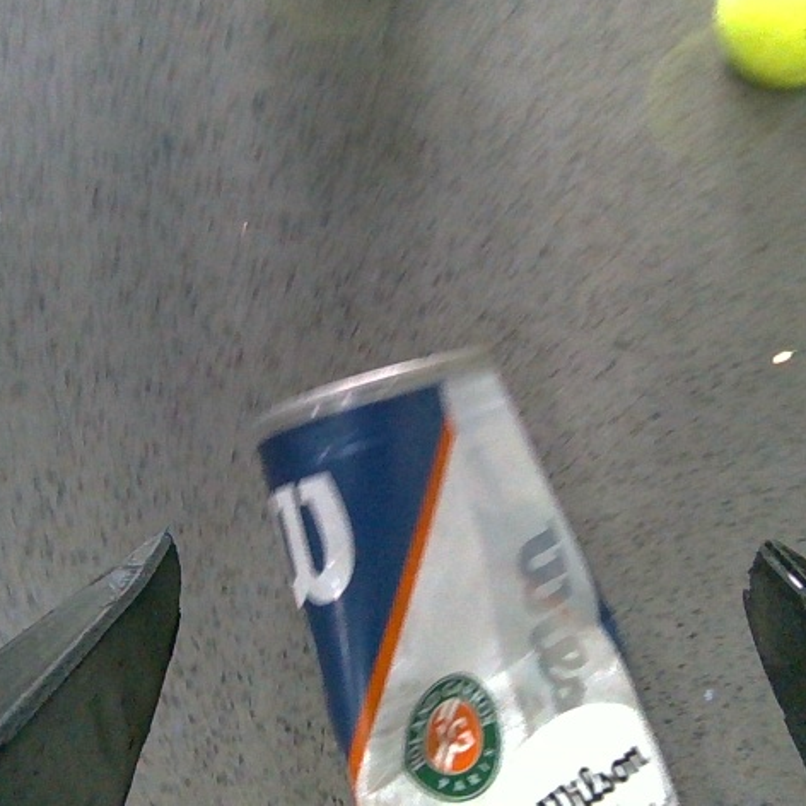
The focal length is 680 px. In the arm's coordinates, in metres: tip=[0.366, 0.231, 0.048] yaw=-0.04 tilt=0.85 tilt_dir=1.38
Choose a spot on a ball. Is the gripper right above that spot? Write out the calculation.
Ball: at (786, 36)
Spot straight below the gripper: (381, 581)
Offset right in the picture ≈ 0.155 m
Offset up in the picture ≈ 0.206 m
Picture right, in the arm's axes = (cos(yaw), sin(yaw)) = (cos(-0.04), sin(-0.04)) = (0.999, -0.040)
Picture up, in the arm's axes = (-sin(yaw), cos(yaw)) = (0.040, 0.999)
Move = offset right × picture right + offset up × picture up = 0.155 × (0.999, -0.040) + 0.206 × (0.040, 0.999) = (0.163, 0.200) m
New position = tip + move = (0.366, 0.231) + (0.163, 0.200) = (0.529, 0.431) m
Length of the move = √(0.163² + 0.200²) = 0.258 m
Lined up (within 0.02 m)? 0.258 ≥ 0.02, so no
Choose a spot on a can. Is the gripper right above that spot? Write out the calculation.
Can: at (478, 687)
Spot straight below the gripper: (381, 581)
Offset right in the picture ≈ 0.025 m
Offset up in the picture ≈ -0.025 m
Picture right, in the arm's axes = (cos(yaw), sin(yaw)) = (cos(-0.04), sin(-0.04)) = (0.999, -0.040)
Picture up, in the arm's axes = (-sin(yaw), cos(yaw)) = (0.040, 0.999)
Move = offset right × picture right + offset up × picture up = 0.025 × (0.999, -0.040) + (-0.025) × (0.040, 0.999) = (0.024, -0.026) m
New position = tip + move = (0.366, 0.231) + (0.024, -0.026) = (0.390, 0.205) m
Length of the move = √(0.024² + (-0.026)²) = 0.035 m
Lined up (within 0.02 m)? 0.035 ≥ 0.02, so no
